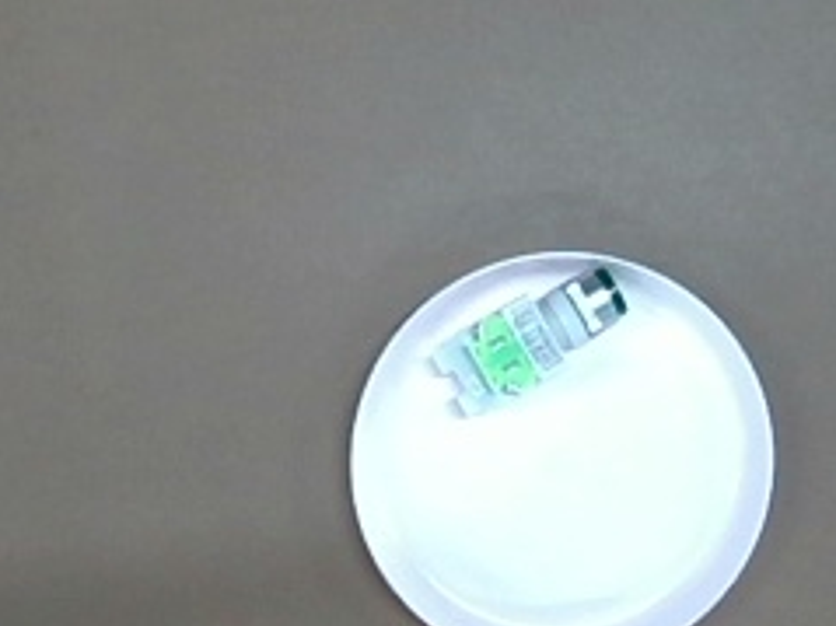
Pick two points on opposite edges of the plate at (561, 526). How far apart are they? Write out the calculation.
Physical size ≈ 18.4 cm
Opposite edges: (351, 461), (771, 461)
Apparent size = 771 - 351 = 420 px
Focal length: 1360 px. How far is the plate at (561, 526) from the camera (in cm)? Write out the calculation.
Depth = focal length · physical size / apparent size = 1360 · 18.4 / 420 = 59.6 cm
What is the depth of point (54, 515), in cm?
62.1
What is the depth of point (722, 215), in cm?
59.3
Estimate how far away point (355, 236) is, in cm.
60.2
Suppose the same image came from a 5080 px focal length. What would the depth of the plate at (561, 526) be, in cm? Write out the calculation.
Depth = focal length · physical size / apparent size = 5080 · 18.4 / 420 = 222.6 cm
